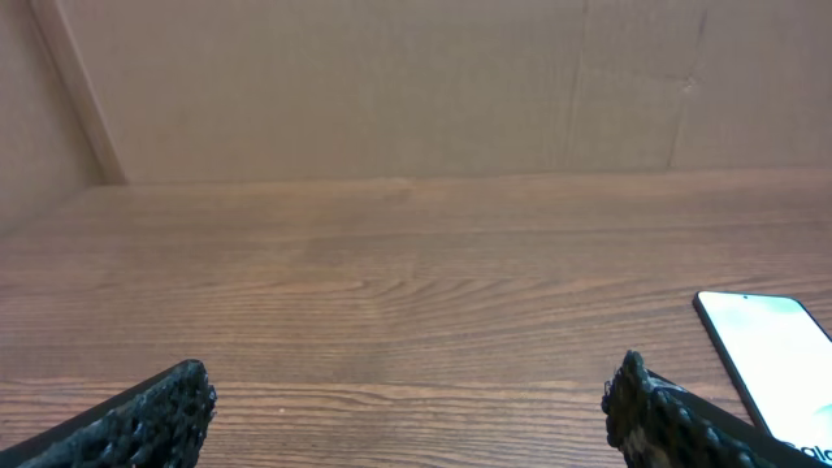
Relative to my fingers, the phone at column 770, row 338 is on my right.
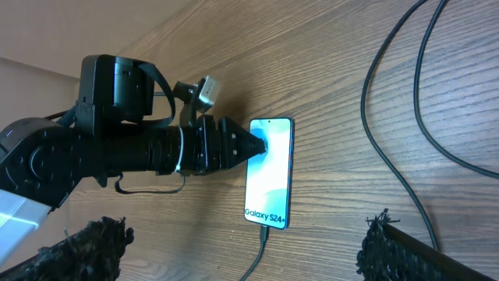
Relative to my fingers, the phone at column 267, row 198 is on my right.
